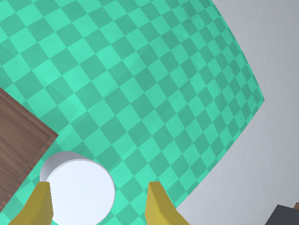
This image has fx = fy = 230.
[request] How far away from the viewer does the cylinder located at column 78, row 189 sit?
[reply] approximately 14.1 cm
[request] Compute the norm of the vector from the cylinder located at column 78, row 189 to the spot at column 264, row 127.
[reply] approximately 188.7 cm
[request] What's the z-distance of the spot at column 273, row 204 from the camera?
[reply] approximately 180.4 cm
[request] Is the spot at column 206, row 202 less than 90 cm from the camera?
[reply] no
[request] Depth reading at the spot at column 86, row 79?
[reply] approximately 21.9 cm
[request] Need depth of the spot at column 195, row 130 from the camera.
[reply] approximately 28.2 cm
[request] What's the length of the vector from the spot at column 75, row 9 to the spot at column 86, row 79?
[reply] approximately 8.1 cm
